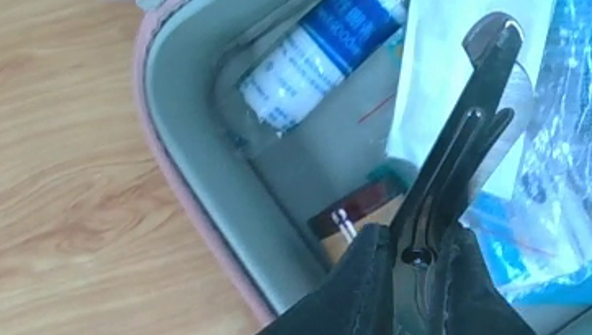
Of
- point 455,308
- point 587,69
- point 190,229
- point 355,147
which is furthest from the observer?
point 190,229

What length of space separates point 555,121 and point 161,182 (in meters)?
0.198

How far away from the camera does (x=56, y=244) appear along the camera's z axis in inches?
15.12

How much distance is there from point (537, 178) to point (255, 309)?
0.416 ft

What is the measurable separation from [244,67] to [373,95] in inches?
2.47

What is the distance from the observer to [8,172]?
0.386 metres

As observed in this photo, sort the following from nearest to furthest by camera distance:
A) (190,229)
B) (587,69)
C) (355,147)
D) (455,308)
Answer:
(455,308), (587,69), (355,147), (190,229)

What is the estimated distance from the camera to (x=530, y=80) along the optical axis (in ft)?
0.886

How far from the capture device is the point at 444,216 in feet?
0.496

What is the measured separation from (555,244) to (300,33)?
0.145m

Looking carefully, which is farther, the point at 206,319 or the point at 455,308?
the point at 206,319

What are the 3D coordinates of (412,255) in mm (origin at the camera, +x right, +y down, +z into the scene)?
(21, 16, 126)

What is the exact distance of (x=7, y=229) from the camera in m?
0.388

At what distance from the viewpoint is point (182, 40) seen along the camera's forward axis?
11.70 inches

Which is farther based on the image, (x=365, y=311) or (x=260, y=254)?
(x=260, y=254)

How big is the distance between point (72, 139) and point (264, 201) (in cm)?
10.7

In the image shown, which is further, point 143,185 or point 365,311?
point 143,185

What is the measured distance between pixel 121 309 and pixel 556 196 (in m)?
0.226

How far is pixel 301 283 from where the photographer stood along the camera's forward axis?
1.032 ft

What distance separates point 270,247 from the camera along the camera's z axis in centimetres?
31.2

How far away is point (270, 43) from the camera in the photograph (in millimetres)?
343

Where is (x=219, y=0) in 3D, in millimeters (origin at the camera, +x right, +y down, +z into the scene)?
(-28, -65, 285)

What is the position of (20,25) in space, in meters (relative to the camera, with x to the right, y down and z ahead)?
(-0.134, -0.071, 0.380)
